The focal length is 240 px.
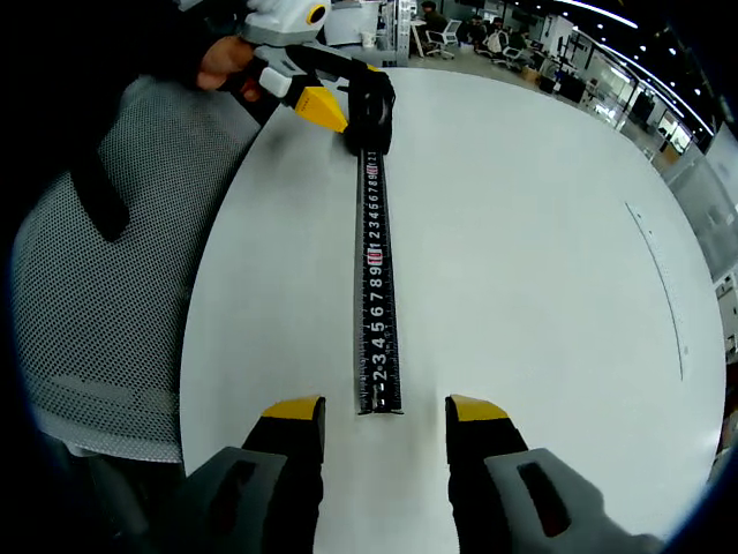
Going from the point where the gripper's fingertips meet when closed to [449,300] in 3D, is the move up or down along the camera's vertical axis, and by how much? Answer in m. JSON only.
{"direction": "up", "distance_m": 0.050}

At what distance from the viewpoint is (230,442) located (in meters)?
0.122

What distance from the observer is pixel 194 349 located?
15.1 cm

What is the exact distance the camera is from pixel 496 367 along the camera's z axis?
146 mm

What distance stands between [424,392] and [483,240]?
13.0cm

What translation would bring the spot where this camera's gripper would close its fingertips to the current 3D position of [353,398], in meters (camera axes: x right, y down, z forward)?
(-0.020, 0.010, 0.015)

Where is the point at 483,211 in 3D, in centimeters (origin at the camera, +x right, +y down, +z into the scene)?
(9.6, -6.6, 20.4)

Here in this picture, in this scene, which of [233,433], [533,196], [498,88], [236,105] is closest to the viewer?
[233,433]

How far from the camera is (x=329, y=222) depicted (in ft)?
0.652

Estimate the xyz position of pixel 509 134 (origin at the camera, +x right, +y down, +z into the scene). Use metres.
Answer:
(0.192, -0.219, 0.274)

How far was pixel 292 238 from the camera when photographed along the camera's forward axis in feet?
0.632

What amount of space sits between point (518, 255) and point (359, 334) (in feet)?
0.479

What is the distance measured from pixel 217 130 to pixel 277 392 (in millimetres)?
323

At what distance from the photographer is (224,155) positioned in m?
0.244

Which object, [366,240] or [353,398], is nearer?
[353,398]

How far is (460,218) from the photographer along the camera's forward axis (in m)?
0.200

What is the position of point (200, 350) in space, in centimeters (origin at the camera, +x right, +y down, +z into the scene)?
(-14.2, 5.3, 15.1)

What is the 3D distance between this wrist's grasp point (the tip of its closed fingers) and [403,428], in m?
0.031

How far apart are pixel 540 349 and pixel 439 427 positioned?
9.4 centimetres

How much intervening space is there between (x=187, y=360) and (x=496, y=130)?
452 mm

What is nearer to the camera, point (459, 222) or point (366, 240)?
point (366, 240)

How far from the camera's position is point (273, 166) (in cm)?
23.9

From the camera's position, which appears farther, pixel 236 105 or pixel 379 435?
pixel 236 105

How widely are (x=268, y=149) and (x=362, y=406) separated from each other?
30.6cm

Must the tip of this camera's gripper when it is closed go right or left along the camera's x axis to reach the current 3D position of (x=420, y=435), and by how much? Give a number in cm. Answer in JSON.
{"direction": "right", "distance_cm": 2.2}

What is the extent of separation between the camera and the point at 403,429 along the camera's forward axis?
0.132 metres

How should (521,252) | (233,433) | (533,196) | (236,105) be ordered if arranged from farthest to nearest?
(236,105) > (533,196) > (521,252) > (233,433)
